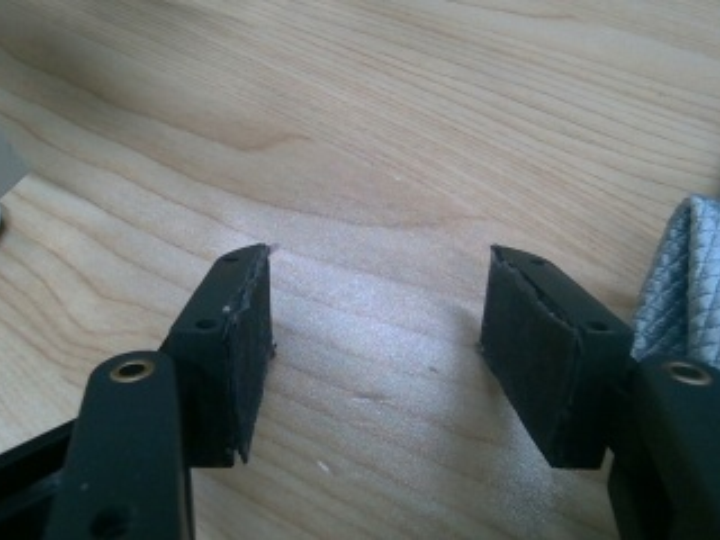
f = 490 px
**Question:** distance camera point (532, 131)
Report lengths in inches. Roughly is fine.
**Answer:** 6 inches.

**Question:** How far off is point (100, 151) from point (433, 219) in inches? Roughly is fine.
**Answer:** 4 inches.

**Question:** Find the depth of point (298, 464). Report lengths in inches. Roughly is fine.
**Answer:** 4 inches.

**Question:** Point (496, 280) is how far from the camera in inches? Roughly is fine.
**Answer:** 4 inches.

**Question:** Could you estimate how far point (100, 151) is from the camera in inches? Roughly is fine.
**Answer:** 5 inches.

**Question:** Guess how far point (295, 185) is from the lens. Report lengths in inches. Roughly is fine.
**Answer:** 5 inches.

